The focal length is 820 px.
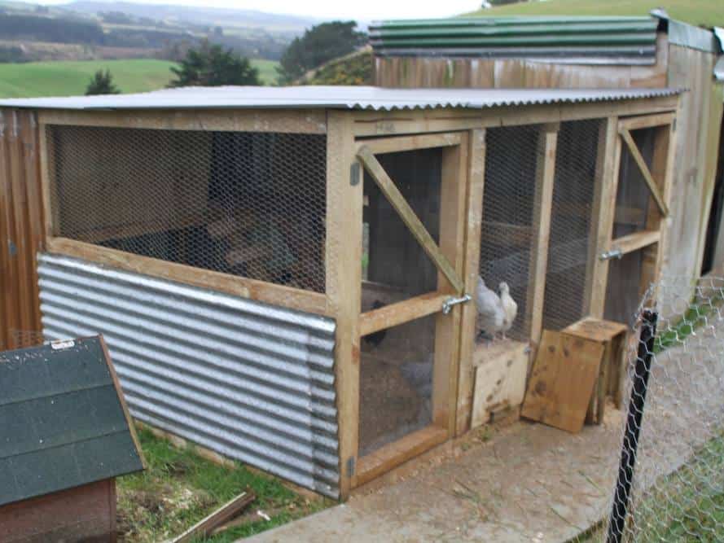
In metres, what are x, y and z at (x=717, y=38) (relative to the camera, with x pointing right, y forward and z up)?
(3.22, 7.47, 2.11)

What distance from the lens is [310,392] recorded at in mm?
4412

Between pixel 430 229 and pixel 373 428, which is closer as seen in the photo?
pixel 373 428

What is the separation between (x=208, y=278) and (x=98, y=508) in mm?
1520

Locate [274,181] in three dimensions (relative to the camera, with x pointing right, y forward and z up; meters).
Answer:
(-0.62, 5.80, 0.64)

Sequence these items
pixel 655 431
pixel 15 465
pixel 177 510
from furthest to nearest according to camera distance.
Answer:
pixel 655 431 > pixel 177 510 > pixel 15 465

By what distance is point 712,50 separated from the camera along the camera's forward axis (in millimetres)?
7487

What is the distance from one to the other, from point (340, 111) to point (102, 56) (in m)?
55.6

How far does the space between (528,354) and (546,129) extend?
1.57 metres

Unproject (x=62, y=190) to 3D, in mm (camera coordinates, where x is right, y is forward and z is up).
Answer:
(-2156, 5878, 580)

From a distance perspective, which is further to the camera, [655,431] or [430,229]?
[430,229]

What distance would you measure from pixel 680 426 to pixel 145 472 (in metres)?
3.46

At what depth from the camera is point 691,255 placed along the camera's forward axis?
8148mm

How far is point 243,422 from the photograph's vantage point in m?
4.81

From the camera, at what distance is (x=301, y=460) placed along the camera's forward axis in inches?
180

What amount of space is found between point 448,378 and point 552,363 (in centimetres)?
103

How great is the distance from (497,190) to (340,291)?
7.87 feet

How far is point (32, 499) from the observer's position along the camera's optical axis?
139 inches

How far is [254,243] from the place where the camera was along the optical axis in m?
5.81

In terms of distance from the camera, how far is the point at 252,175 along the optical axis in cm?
593

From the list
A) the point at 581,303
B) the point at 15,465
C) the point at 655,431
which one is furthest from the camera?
the point at 581,303

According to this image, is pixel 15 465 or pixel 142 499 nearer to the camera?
pixel 15 465

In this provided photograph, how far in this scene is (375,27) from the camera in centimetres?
858
